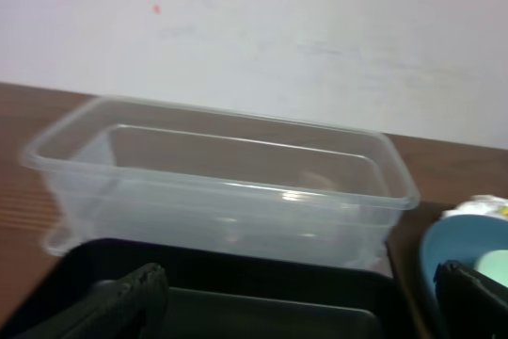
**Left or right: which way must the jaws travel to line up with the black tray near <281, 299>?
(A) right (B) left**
B

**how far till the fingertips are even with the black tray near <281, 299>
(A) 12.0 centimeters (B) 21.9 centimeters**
A

